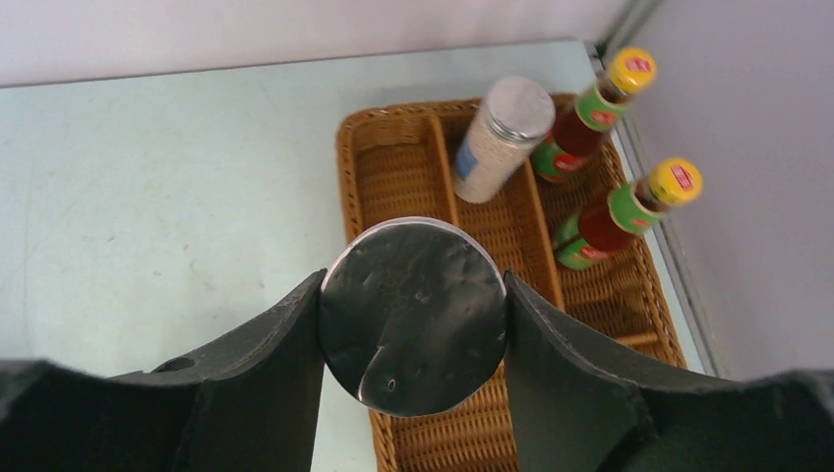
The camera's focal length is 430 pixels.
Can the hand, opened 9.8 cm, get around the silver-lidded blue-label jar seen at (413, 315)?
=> yes
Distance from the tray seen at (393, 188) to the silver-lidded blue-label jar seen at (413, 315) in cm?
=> 35.9 cm
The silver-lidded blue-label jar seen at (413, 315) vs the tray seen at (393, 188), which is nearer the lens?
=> the silver-lidded blue-label jar
